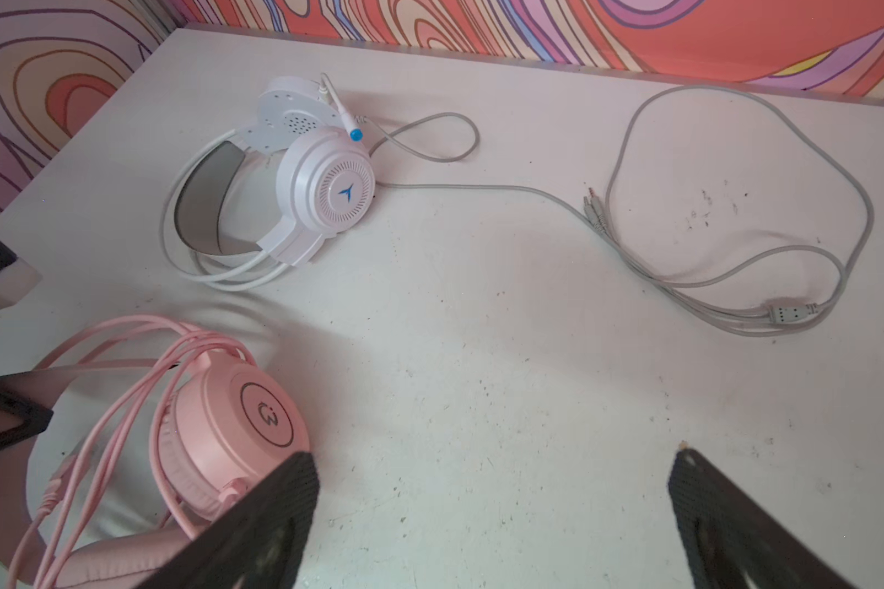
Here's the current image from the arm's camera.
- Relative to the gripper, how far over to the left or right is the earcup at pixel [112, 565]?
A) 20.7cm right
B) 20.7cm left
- B)
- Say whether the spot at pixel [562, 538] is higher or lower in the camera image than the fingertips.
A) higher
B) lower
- B)
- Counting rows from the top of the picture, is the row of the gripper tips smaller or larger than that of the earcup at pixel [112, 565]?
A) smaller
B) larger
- A)
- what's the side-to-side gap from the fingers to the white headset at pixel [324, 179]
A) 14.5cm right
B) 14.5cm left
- B)
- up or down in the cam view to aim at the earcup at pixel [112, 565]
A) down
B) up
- A)
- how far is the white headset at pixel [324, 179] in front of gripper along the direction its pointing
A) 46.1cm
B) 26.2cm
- B)
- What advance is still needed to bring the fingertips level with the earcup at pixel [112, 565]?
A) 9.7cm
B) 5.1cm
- B)
